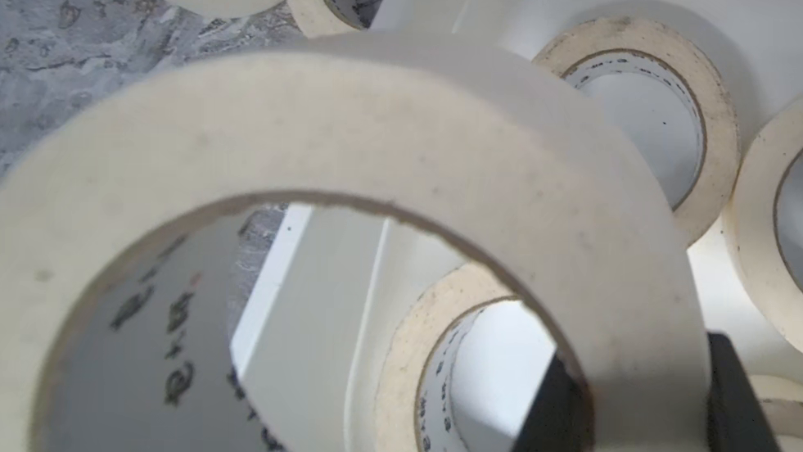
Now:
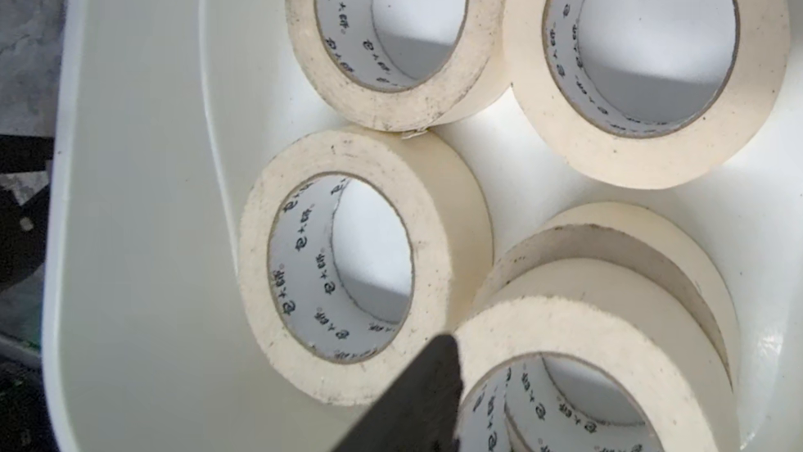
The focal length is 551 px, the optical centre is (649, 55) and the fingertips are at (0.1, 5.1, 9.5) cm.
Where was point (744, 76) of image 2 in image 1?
out of view
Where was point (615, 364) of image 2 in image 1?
out of view
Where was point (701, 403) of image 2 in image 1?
out of view
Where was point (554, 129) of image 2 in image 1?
[773, 299]
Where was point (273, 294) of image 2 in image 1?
[416, 426]
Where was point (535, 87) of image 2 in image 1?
[762, 256]
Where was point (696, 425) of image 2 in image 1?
out of view
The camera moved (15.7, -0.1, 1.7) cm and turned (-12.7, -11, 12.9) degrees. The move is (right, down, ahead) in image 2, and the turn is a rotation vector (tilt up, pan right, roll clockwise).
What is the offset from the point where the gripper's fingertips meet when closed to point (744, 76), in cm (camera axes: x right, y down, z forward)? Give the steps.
In image 1: out of view, so can't triangulate
Depth ≈ 20.7 cm
Right of the camera = (x - centre x) · depth / focal length = (744 - 649) · 20.7 / 551 = 3.6 cm
Down from the camera = (y - centre y) · depth / focal length = (76 - 55) · 20.7 / 551 = 0.8 cm
Offset = (right, down, depth) - fingertips = (3.6, 0.8, 20.7) - (0.1, 5.1, 9.5) = (3.5, -4.3, 11.2) cm
Between the fingers? no
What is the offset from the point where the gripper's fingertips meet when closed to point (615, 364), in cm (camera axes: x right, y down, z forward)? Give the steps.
In image 1: out of view, so can't triangulate
Depth ≈ 18.2 cm
Right of the camera ≈ -1.1 cm
Down from the camera ≈ 9.5 cm
Offset = (right, down, depth) - fingertips = (-1.1, 9.5, 18.2) - (0.1, 5.1, 9.5) = (-1.2, 4.4, 8.7) cm
Between the fingers? no
